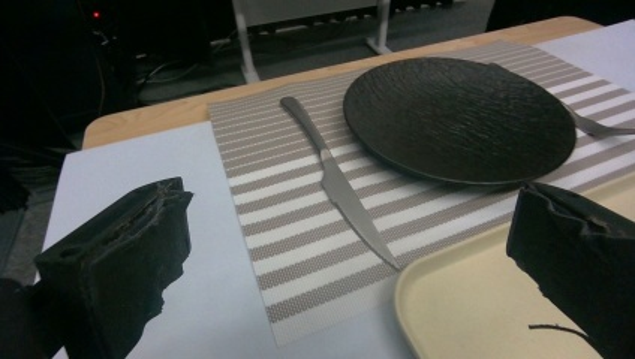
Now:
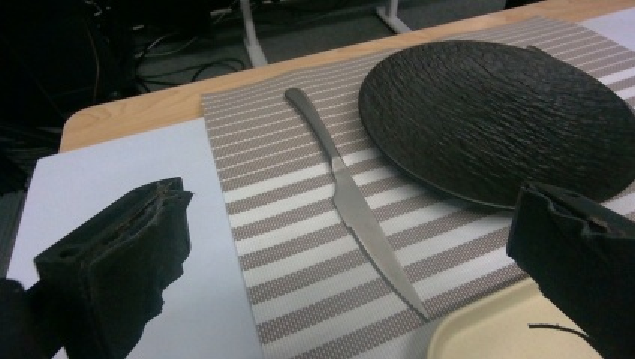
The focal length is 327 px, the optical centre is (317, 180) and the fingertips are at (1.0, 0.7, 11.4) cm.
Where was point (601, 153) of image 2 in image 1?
[542, 143]
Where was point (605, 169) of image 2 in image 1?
[545, 155]
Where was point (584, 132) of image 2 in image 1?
[531, 128]
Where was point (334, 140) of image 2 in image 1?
[323, 137]
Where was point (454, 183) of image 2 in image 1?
[422, 165]
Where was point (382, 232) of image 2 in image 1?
[362, 206]
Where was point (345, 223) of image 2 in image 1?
[331, 200]
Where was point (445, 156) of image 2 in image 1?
[416, 147]
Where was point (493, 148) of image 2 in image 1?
[456, 141]
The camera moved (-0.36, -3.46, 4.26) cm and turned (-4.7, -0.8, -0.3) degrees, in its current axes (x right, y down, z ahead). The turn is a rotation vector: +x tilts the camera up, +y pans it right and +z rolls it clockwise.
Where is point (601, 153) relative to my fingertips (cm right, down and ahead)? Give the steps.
In image 1: (542, 143)
Lens distortion: small
With the camera's turn undone = (542, 143) rotated by (4.7, 0.8, 0.3) degrees = (552, 116)
Shift in x = 552 - 601 = -49 px
Pixels from centre = 552 - 317 = 235 px
Depth = (focal length * move right - pixels from centre * move ahead) / shift = (327 * (-0.36) - 235 * 4.26) / (-49) = (-117.72 - 1001.1) / (-49) = -1118.82 / (-49) = 22.8 cm
Right of the camera: about 20.0 cm
Down from the camera: about -1.9 cm
From the fingertips = (right, down, depth) - fingertips = (20.0, -1.9, 22.8) - (1.0, 0.7, 11.4) = (19.0, -2.6, 11.4) cm
If I closed now, would that point be between the fingertips? no
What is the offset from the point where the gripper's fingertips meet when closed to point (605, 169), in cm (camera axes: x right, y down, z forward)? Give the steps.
In image 1: (545, 155)
Lens distortion: small
With the camera's turn undone = (545, 155) rotated by (4.7, 0.8, 0.3) degrees = (554, 129)
Shift in x = 554 - 605 = -51 px
Pixels from centre = 554 - 317 = 237 px
Depth = (focal length * move right - pixels from centre * move ahead) / shift = (327 * (-0.36) - 237 * 4.26) / (-51) = (-117.72 - 1009.62) / (-51) = -1127.34 / (-51) = 22.1 cm
Right of the camera: about 19.7 cm
Down from the camera: about -0.7 cm
From the fingertips = (right, down, depth) - fingertips = (19.7, -0.7, 22.1) - (1.0, 0.7, 11.4) = (18.7, -1.4, 10.7) cm
If I closed now, would that point be between the fingertips? no
